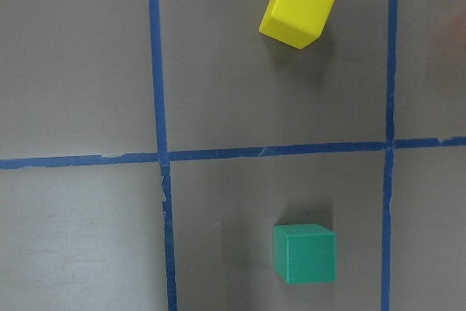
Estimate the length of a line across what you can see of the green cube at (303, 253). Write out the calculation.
Actual size ≈ 6.4 cm
Edges: (273, 253), (336, 253)
Apparent size = 336 - 273 = 63 px
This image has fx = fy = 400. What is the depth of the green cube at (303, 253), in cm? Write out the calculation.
Distance from the camera = focal length · actual size / apparent size = 400 · 6.4 / 63 = 40.6 cm
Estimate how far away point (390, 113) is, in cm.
42.6
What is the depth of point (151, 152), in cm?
41.3
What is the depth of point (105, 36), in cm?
39.4
